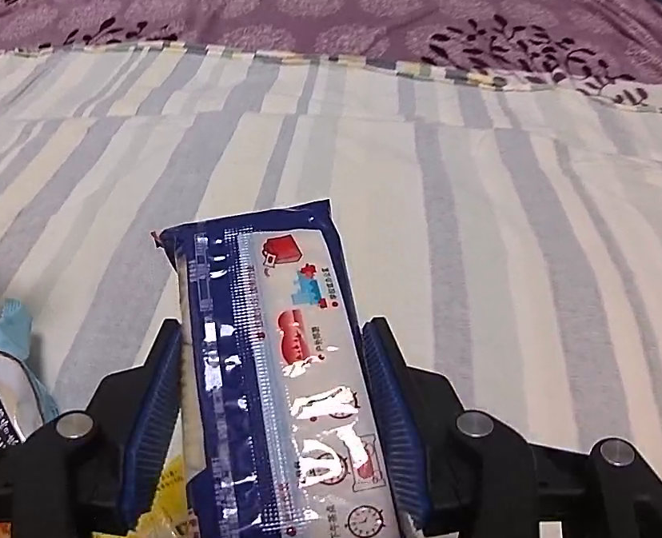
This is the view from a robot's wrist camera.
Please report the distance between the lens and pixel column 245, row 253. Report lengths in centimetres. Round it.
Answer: Somewhere near 13 centimetres.
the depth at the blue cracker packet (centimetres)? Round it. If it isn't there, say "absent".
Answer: Around 10 centimetres.
